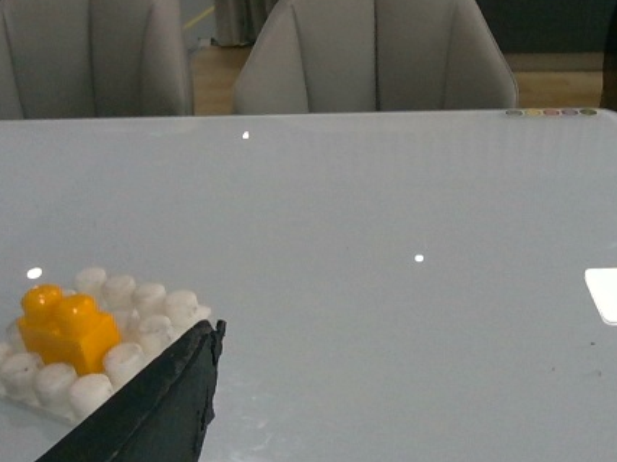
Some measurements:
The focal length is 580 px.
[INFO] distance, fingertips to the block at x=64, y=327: 38.0 cm
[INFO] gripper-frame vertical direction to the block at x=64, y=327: down
